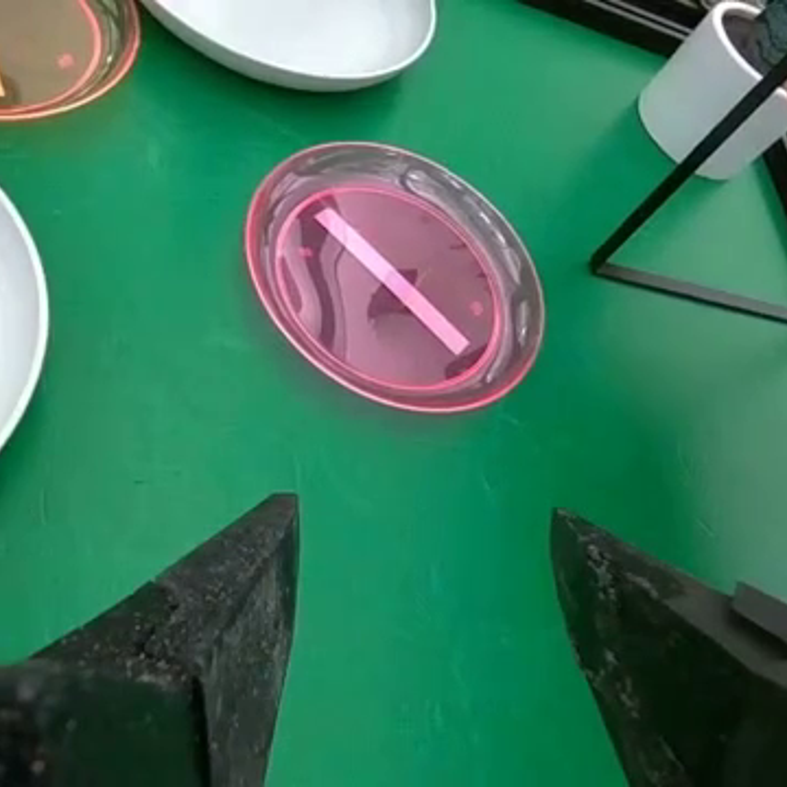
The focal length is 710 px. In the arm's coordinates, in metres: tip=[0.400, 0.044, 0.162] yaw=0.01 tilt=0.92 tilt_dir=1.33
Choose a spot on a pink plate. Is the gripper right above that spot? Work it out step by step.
Pink plate: pixel (394, 272)
Going straight down, the gripper lands at: (234, 674)
Offset right in the image ≈ 0.064 m
Offset up in the image ≈ 0.189 m
Image right, in the arm's axes = (cos(yaw), sin(yaw)) = (cos(0.01), sin(0.01)) = (1.000, 0.010)
Image up, in the arm's axes = (-sin(yaw), cos(yaw)) = (-0.010, 1.000)
Move = offset right * image right + offset up * image up = 0.064 * (1.000, 0.010) + 0.189 * (-0.010, 1.000) = (0.062, 0.190) m
New position = tip + move = (0.400, 0.044) + (0.062, 0.190) = (0.462, 0.234) m
Distance to move = sqrt(0.062^2 + 0.190^2) = 0.200 m
Lined up (within 0.02 m)? 0.200 >= 0.02, so no
